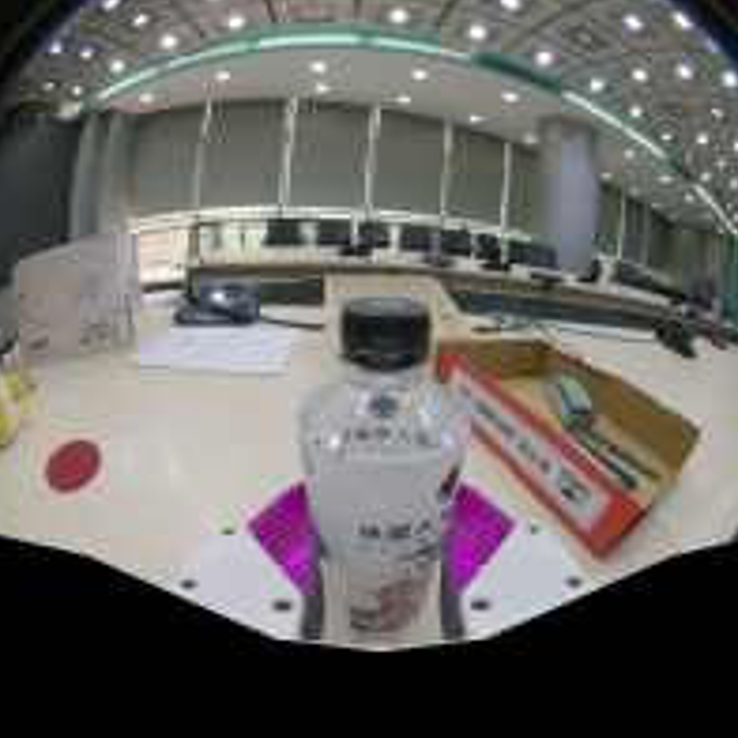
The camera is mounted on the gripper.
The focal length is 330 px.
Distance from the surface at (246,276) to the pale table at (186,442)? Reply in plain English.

Close to 5.3 feet.

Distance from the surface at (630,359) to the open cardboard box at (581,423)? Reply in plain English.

Close to 1.7 feet.

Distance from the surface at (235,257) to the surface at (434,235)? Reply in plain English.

Close to 13.2 feet.

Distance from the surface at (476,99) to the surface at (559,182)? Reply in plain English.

Close to 5.6 feet.

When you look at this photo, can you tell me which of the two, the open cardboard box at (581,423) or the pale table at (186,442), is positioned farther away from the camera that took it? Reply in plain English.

That would be the open cardboard box.

